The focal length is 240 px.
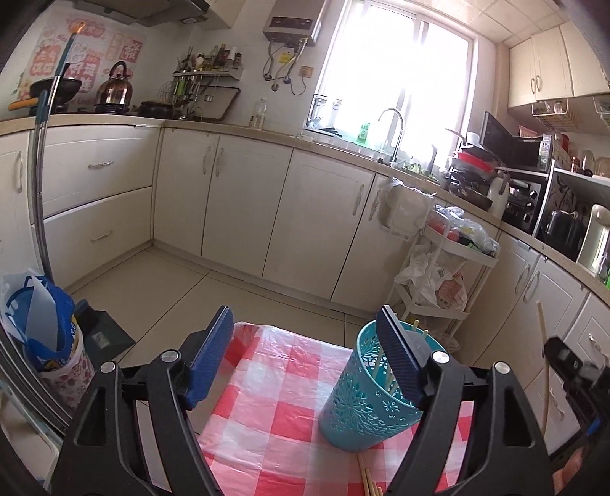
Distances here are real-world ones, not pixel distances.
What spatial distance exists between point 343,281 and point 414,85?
1468 mm

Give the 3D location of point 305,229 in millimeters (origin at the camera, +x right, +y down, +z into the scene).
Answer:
(10, -87, 1080)

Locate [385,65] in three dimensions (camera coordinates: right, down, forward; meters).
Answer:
(0.590, -1.315, 1.235)

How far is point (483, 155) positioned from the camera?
104.4 cm

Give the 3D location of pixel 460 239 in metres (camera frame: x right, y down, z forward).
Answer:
(0.592, -0.031, 0.740)

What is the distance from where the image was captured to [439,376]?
63mm

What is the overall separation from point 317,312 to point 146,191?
1151mm

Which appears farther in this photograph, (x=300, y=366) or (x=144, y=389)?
(x=300, y=366)

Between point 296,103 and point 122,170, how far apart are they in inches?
44.26

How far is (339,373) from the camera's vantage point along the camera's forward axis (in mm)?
357

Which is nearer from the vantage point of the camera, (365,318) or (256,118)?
(365,318)

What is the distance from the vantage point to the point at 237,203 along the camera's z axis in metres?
1.08

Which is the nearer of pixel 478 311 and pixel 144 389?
pixel 144 389

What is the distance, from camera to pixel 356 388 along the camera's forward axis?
197 millimetres

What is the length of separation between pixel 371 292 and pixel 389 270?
0.479ft

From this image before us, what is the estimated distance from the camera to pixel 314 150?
0.95 m

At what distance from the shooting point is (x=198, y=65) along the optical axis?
3.763 feet

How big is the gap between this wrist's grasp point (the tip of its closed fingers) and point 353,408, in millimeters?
156

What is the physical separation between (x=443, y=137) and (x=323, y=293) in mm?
1342

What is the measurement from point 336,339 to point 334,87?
1.57 metres

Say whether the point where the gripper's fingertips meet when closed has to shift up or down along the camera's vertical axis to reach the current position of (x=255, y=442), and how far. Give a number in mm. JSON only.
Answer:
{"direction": "down", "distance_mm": 204}

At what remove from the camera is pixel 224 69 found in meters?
1.18

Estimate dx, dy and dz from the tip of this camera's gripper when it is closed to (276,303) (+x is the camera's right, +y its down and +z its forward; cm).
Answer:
(-13.9, 25.0, 104.9)

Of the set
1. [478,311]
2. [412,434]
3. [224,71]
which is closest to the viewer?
[412,434]

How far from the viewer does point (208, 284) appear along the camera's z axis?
114.7 centimetres

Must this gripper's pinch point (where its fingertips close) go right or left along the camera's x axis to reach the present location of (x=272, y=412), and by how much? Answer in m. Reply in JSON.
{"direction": "left", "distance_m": 0.042}

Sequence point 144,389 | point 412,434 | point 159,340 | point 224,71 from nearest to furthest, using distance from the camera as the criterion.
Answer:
point 144,389, point 412,434, point 159,340, point 224,71
